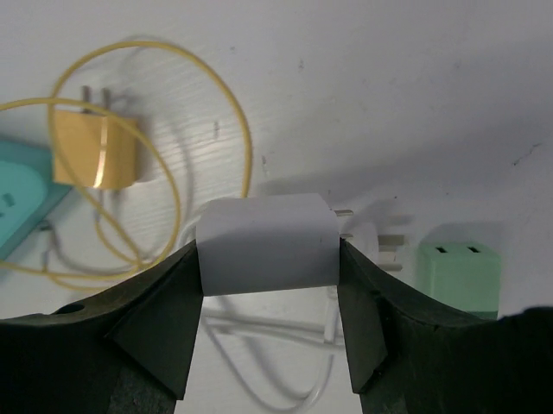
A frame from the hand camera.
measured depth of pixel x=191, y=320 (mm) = 119
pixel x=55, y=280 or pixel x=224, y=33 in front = pixel x=224, y=33
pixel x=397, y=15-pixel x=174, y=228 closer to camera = pixel x=397, y=15
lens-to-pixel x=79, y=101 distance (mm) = 192
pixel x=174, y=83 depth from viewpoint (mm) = 203
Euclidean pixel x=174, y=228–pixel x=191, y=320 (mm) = 115
